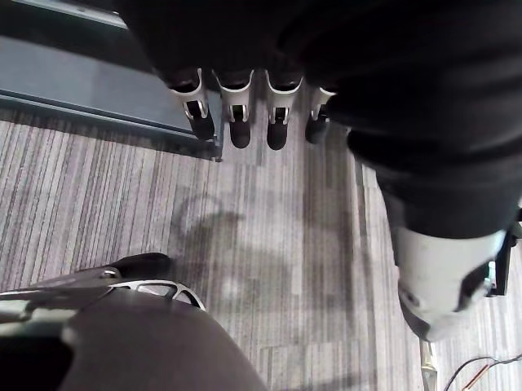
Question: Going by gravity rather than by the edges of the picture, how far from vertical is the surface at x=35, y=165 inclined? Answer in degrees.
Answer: Around 90°.

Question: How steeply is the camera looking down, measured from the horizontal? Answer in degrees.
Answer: Around 66°.

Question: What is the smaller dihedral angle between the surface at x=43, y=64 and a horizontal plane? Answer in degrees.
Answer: Around 1°.

